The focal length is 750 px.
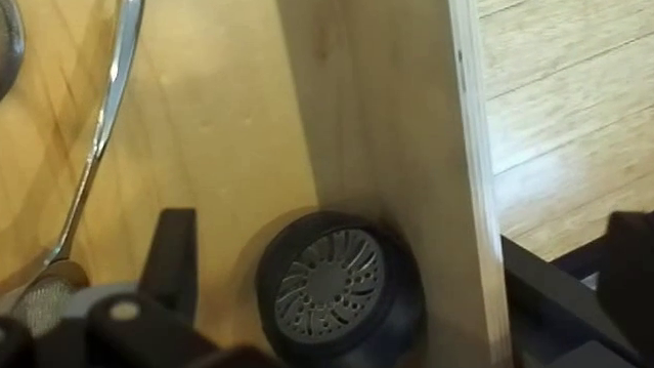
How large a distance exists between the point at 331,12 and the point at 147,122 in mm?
101

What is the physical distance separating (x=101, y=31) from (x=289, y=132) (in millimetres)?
105

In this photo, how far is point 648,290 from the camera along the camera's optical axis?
149 millimetres

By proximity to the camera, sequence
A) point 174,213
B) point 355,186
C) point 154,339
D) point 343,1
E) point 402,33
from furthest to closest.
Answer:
point 355,186 → point 343,1 → point 402,33 → point 174,213 → point 154,339

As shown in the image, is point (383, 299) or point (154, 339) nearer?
point (154, 339)

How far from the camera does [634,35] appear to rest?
4.058ft

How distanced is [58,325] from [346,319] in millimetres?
298

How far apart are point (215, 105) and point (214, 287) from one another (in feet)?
0.32

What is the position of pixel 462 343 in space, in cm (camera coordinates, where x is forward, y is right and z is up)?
(38.1, 6.5, -7.8)

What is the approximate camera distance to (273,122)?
0.36 m

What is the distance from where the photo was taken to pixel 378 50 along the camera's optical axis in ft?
1.12

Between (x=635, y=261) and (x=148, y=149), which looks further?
(x=148, y=149)

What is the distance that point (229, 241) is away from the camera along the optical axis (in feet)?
1.23

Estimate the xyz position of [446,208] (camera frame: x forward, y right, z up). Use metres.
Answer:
(0.344, 0.053, -0.011)

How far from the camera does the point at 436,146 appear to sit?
0.33m

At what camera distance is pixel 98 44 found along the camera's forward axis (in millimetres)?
307

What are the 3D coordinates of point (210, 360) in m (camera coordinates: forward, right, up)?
(0.095, -0.015, -0.022)

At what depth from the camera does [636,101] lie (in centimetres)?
130.6

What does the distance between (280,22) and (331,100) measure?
4.9cm

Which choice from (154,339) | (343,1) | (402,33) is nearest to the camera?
(154,339)

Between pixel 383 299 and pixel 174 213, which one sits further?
pixel 383 299

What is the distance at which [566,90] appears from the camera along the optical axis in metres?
1.22
